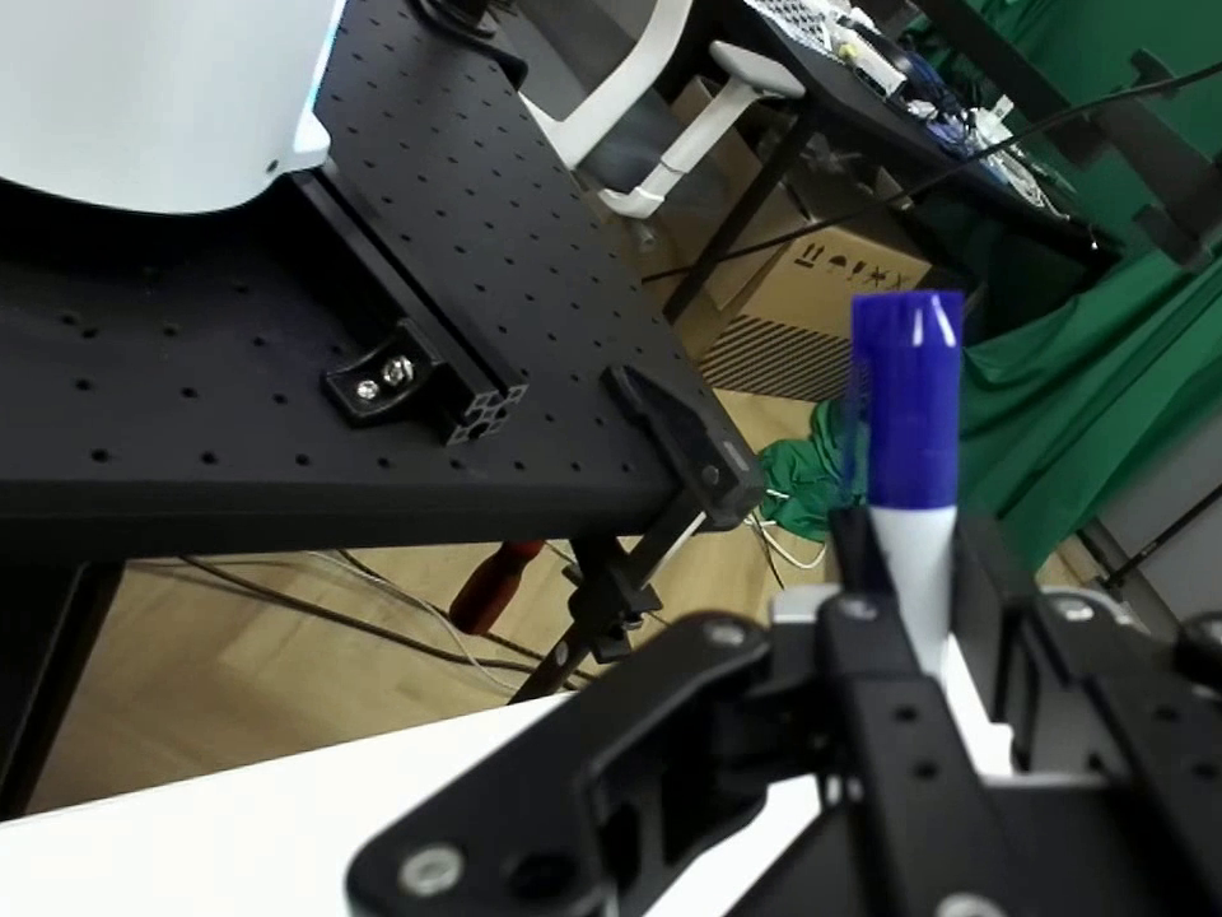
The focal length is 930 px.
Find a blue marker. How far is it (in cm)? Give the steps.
Position in the image: (904, 322)
Edge pixels: (868, 480), (956, 483)
Span in pixels = √((956 − 868)² + (483 − 480)²) = 88 px
True span ≈ 1.5 cm
Distance from the camera = focal length × true span / span in pixels = 930 × 1.5 / 88 = 15.9 cm
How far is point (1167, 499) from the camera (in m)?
2.730
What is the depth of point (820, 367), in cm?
243.3
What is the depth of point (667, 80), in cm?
173.3
